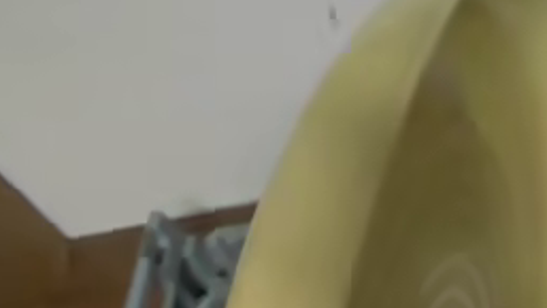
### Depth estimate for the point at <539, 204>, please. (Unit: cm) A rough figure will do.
17

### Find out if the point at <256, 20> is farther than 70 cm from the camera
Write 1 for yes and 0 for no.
0

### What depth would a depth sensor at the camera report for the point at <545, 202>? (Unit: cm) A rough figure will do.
17

